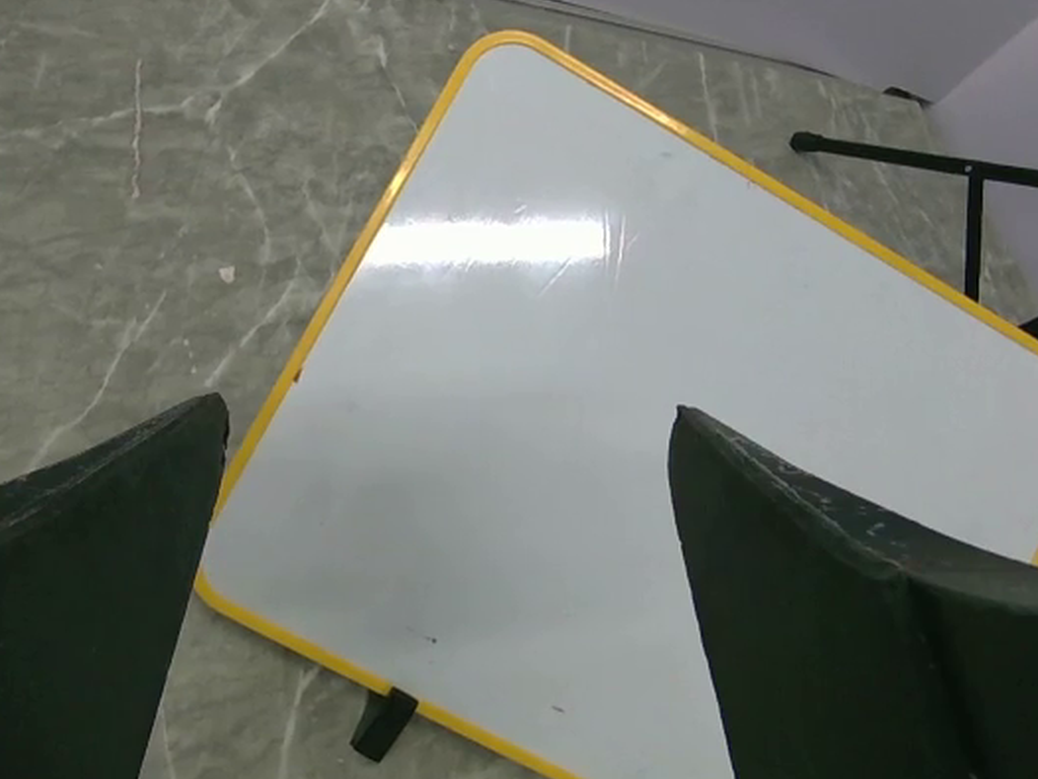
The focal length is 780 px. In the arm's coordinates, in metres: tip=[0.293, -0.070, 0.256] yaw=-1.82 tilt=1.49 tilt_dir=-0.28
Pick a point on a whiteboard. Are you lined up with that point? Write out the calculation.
Whiteboard: pixel (446, 525)
Going straight down, the gripper lands at: (251, 657)
Error right in the picture ≈ 0.065 m
Error up in the picture ≈ 0.049 m
Picture right, in the arm's axes = (cos(yaw), sin(yaw)) = (cos(-1.82), sin(-1.82)) = (-0.247, -0.969)
Picture up, in the arm's axes = (-sin(yaw), cos(yaw)) = (0.969, -0.247)
Move = error right * picture right + error up * picture up = 0.065 * (-0.247, -0.969) + 0.049 * (0.969, -0.247) = (0.031, -0.075) m
Goal = tip + move = (0.293, -0.070) + (0.031, -0.075) = (0.324, -0.145) m
Length of the move = sqrt(0.031^2 + (-0.075)^2) = 0.081 m
Lined up (within 0.02 m)? 0.081 >= 0.02, so no
